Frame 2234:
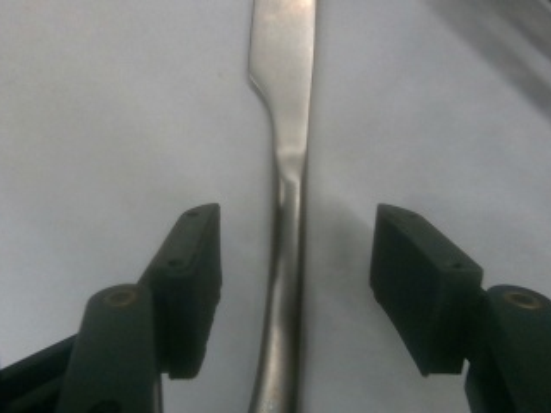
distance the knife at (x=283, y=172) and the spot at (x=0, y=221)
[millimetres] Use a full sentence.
A string stretched from the knife at (x=283, y=172) to the spot at (x=0, y=221) would measure 105 millimeters.
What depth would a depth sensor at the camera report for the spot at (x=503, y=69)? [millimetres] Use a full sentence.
Relative to the camera, the spot at (x=503, y=69) sits at a depth of 121 millimeters.
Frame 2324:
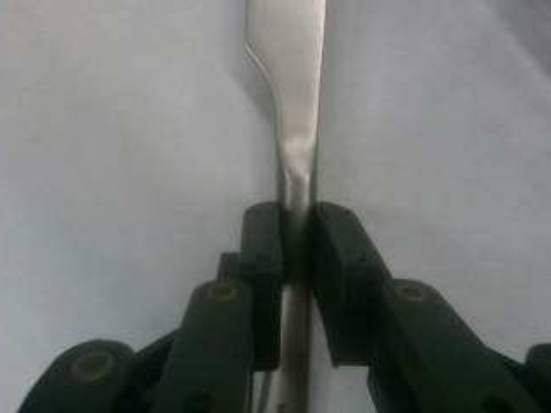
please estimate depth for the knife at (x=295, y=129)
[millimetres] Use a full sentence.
The picture puts the knife at (x=295, y=129) at a depth of 87 millimeters.
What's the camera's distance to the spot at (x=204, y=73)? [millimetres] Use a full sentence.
As far as I can tell, the spot at (x=204, y=73) is 118 millimeters from the camera.
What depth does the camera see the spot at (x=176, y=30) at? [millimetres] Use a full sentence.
The range from the camera to the spot at (x=176, y=30) is 118 millimeters.
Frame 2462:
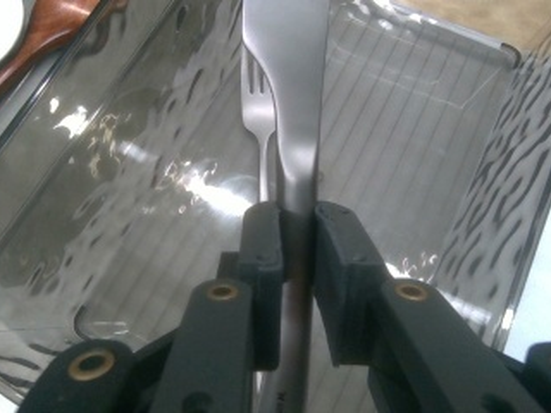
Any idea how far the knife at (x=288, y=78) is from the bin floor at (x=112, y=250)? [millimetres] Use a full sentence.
The knife at (x=288, y=78) and the bin floor at (x=112, y=250) are 142 millimeters apart.
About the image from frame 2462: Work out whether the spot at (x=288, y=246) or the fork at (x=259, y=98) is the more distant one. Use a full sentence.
Of the spot at (x=288, y=246) and the fork at (x=259, y=98), the more distant from the viewpoint is the fork at (x=259, y=98).
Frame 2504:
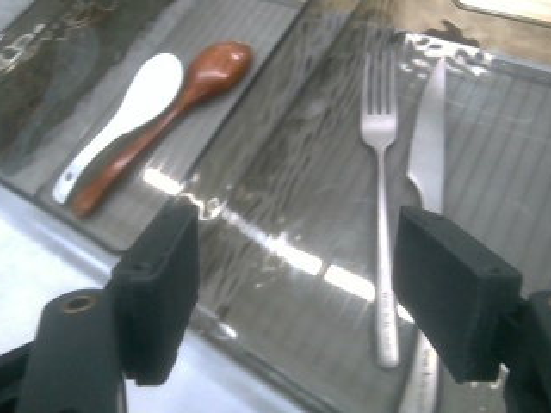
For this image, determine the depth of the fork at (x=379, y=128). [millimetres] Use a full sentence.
The range from the camera to the fork at (x=379, y=128) is 252 millimeters.
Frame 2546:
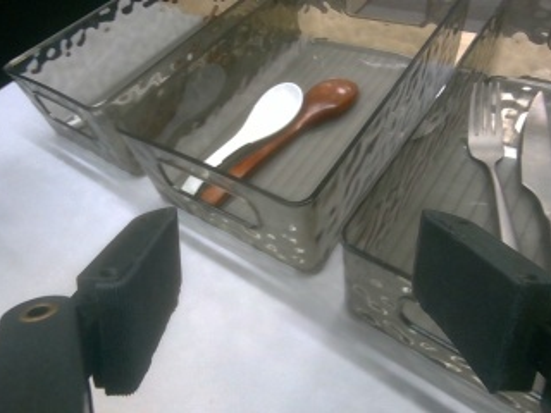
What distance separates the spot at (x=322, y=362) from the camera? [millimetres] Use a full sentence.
In camera coordinates, the spot at (x=322, y=362) has a depth of 210 millimeters.
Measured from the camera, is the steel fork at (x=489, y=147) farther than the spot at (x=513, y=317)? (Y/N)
Y
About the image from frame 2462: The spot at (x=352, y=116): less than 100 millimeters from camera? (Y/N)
N
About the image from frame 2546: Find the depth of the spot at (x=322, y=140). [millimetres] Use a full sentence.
From the lens, the spot at (x=322, y=140) is about 317 millimeters away.
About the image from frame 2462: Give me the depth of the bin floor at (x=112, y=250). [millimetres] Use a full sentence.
The picture puts the bin floor at (x=112, y=250) at a depth of 187 millimeters.
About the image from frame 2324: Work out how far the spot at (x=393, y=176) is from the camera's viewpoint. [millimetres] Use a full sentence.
The spot at (x=393, y=176) appears at a camera distance of 117 millimeters.
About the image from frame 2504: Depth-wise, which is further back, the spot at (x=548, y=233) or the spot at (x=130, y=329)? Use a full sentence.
Of the spot at (x=548, y=233) and the spot at (x=130, y=329), the more remote from the camera is the spot at (x=548, y=233).
